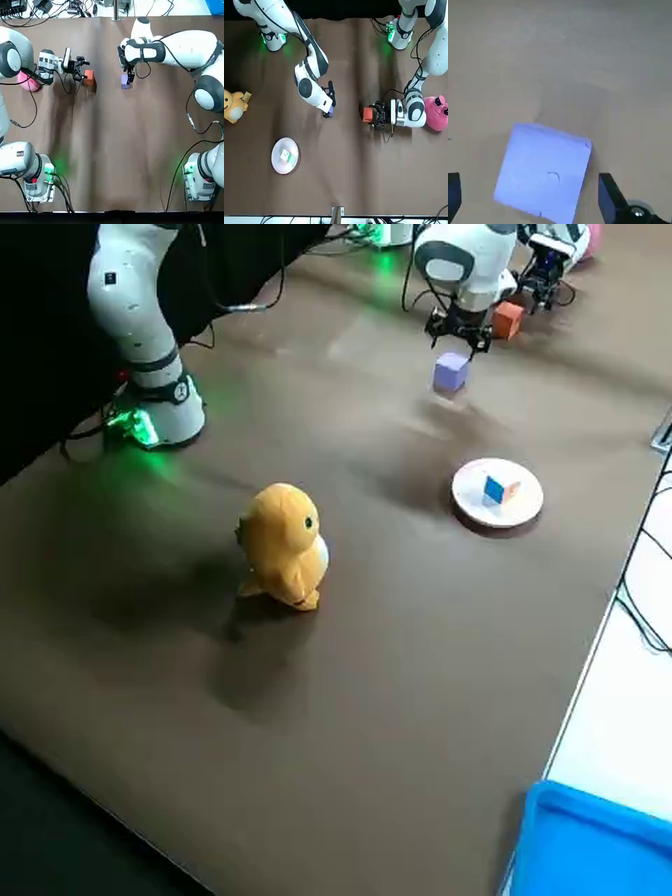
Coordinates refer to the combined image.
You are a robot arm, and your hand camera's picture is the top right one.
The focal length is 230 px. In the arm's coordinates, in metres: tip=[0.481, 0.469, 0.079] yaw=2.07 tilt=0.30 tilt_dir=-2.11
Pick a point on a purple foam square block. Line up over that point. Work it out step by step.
Purple foam square block: pixel (544, 173)
Where the gripper would land: (536, 170)
Offset right in the image ≈ 0.006 m
Offset up in the image ≈ -0.002 m
Image right, in the arm's axes = (cos(yaw), sin(yaw)) = (cos(2.07), sin(2.07)) = (-0.479, 0.878)
Image up, in the arm's axes = (-sin(yaw), cos(yaw)) = (-0.878, -0.479)
Move = offset right × image right + offset up × image up = 0.006 × (-0.479, 0.878) + (-0.002) × (-0.878, -0.479) = (-0.001, 0.006) m
Target = tip + move = (0.481, 0.469) + (-0.001, 0.006) = (0.480, 0.475) m
Length of the move = √((-0.001)² + 0.006²) = 0.006 m
Lined up before moving (within 0.02 m)? 0.006 < 0.02, so yes
